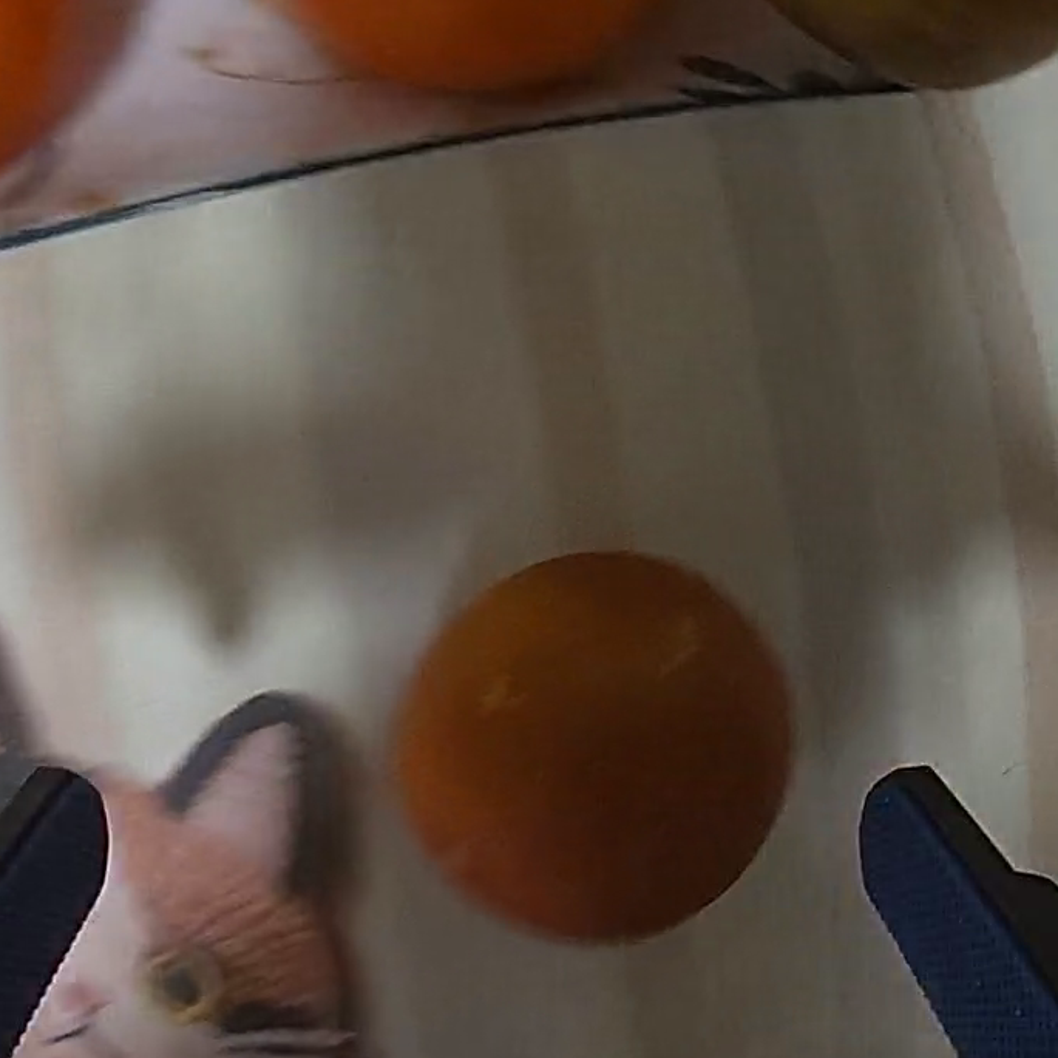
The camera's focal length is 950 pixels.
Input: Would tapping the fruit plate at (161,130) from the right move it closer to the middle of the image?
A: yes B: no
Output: B
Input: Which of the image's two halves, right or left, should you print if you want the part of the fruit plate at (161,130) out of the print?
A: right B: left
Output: A
